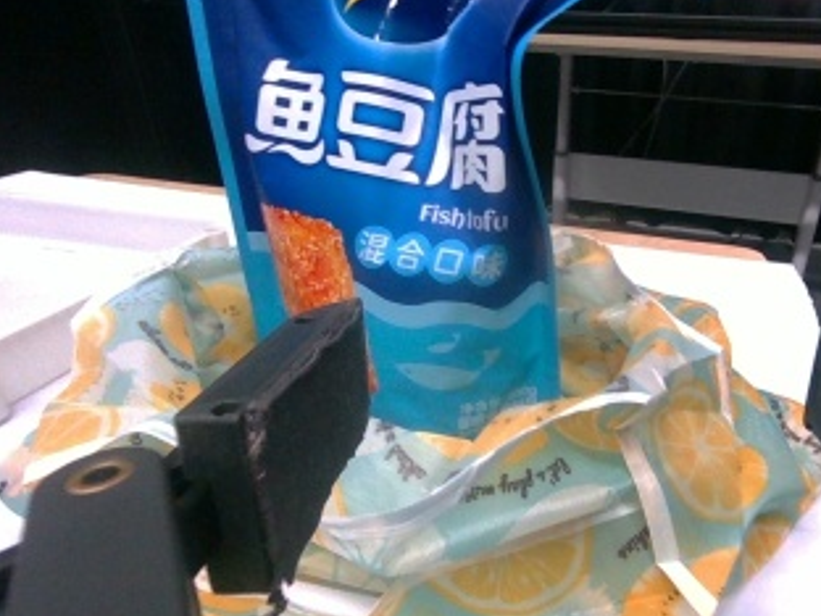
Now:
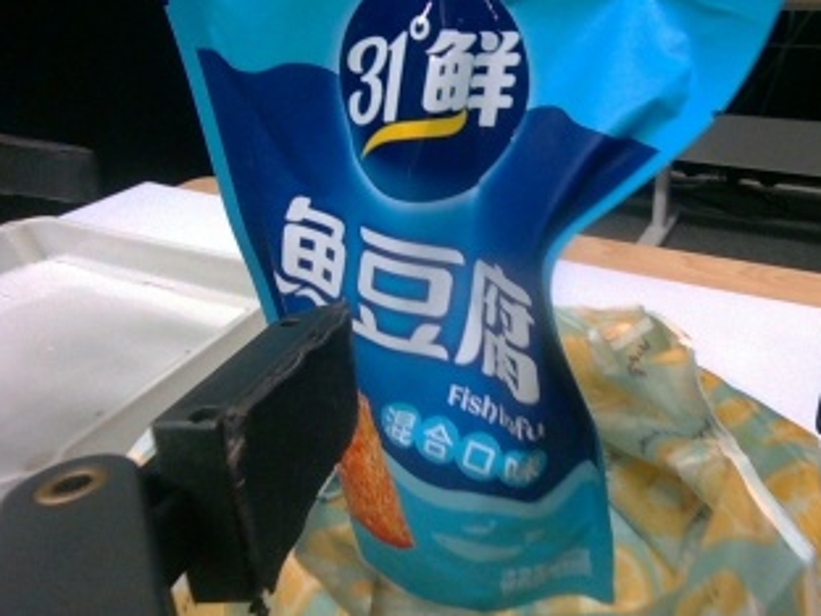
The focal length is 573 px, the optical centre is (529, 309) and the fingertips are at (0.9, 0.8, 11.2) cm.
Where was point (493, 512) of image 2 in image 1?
[458, 321]
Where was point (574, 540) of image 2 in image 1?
[526, 372]
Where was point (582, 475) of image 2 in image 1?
[536, 294]
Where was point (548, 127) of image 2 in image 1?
out of view
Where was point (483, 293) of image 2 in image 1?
[452, 117]
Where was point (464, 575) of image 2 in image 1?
[425, 415]
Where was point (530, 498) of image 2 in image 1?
[492, 305]
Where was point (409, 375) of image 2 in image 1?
[383, 198]
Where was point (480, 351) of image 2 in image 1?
[449, 170]
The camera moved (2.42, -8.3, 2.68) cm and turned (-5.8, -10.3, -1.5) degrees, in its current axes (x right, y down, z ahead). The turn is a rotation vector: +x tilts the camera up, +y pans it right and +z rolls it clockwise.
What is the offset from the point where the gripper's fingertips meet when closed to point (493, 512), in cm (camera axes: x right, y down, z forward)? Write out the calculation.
In image 1: (458, 321)
Lens distortion: small
Corrected for the turn = (458, 321) rotated by (5.8, 10.3, 1.5) degrees = (562, 262)
Shift in y = 262 - 512 = -250 px
Pixels from centre = 262 - 309 = -47 px
Depth = (focal length · move down - pixels from centre · move ahead) / shift = (573 · (-8.3) - (-47) · 2.68) / (-250) = (-4755.9 - (-125.96)) / (-250) = -4629.94 / (-250) = 18.5 cm
Right of the camera = (x - centre x) · depth / focal length = (493 - 529) · 18.5 / 573 = -1.2 cm
Down from the camera = (y - centre y) · depth / focal length = (512 - 309) · 18.5 / 573 = 6.6 cm
Offset = (right, down, depth) - fingertips = (-1.2, 6.6, 18.5) - (0.9, 0.8, 11.2) = (-2.1, 5.8, 7.3) cm
If I closed now, would that point be between the fingertips? no
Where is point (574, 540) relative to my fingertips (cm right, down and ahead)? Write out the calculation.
In image 1: (526, 372)
Lens distortion: small
Corrected for the turn = (526, 372) rotated by (5.8, 10.3, 1.5) degrees = (629, 315)
Shift in y = 315 - 540 = -225 px
Pixels from centre = 315 - 309 = 6 px
Depth = (focal length · move down - pixels from centre · move ahead) / shift = (573 · (-8.3) - 6 · 2.68) / (-225) = (-4755.9 - 16.08) / (-225) = -4771.98 / (-225) = 21.2 cm
Right of the camera = (x - centre x) · depth / focal length = (574 - 529) · 21.2 / 573 = 1.7 cm
Down from the camera = (y - centre y) · depth / focal length = (540 - 309) · 21.2 / 573 = 8.5 cm
Offset = (right, down, depth) - fingertips = (1.7, 8.5, 21.2) - (0.9, 0.8, 11.2) = (0.8, 7.7, 10.0) cm
If I closed now, would that point be between the fingertips? no
